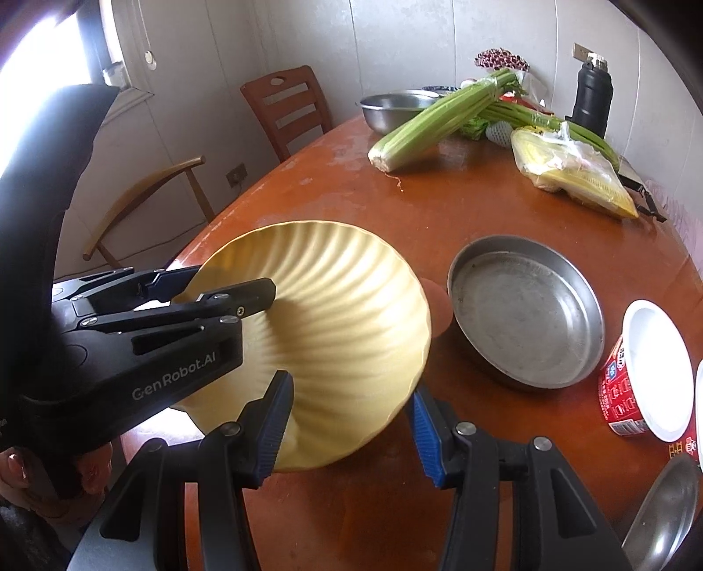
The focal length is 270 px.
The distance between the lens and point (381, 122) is 0.38 m.
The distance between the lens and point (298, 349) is 0.15 m.
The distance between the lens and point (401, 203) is 0.28 m.
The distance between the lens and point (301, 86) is 0.90 m.
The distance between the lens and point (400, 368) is 0.12 m.
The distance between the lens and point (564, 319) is 0.17 m.
